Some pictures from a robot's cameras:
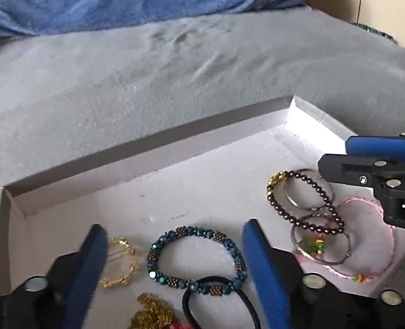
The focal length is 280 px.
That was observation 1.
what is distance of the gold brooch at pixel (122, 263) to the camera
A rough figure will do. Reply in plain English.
The z-distance from the camera to the gold brooch at pixel (122, 263) is 17 centimetres.
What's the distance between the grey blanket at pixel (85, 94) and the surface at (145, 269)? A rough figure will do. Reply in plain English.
The segment joining the grey blanket at pixel (85, 94) and the surface at (145, 269) has a length of 28 centimetres.
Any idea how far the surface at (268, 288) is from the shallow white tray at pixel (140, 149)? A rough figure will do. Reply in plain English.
A straight line from the surface at (268, 288) to the shallow white tray at pixel (140, 149) would be 17 centimetres long.
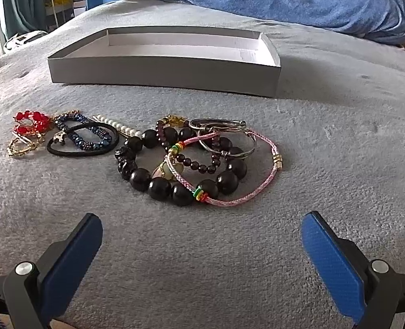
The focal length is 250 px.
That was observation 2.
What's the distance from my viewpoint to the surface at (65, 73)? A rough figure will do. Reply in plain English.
The scene depth at the surface at (65, 73) is 27 centimetres.
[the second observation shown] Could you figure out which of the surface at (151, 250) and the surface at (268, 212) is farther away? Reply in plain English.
Seen from the camera, of the surface at (151, 250) and the surface at (268, 212) the further one is the surface at (268, 212).
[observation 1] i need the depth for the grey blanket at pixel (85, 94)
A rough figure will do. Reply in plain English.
The picture puts the grey blanket at pixel (85, 94) at a depth of 36 centimetres.
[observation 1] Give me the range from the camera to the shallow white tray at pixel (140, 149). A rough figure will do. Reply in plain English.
The picture puts the shallow white tray at pixel (140, 149) at a depth of 22 centimetres.
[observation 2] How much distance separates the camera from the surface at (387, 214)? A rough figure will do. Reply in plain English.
The distance between the camera and the surface at (387, 214) comes out to 14 centimetres.
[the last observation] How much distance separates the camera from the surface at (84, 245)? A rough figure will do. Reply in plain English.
The surface at (84, 245) appears at a camera distance of 9 centimetres.
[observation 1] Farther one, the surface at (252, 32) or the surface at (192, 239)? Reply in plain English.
Of the surface at (252, 32) and the surface at (192, 239), the one with the larger depth is the surface at (252, 32).
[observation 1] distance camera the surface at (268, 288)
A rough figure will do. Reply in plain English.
As far as I can tell, the surface at (268, 288) is 8 centimetres from the camera.
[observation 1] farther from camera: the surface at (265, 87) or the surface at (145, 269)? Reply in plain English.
Between the surface at (265, 87) and the surface at (145, 269), the more distant from the lens is the surface at (265, 87).
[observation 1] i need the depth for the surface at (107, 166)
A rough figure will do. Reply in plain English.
The distance between the lens and the surface at (107, 166) is 22 centimetres.
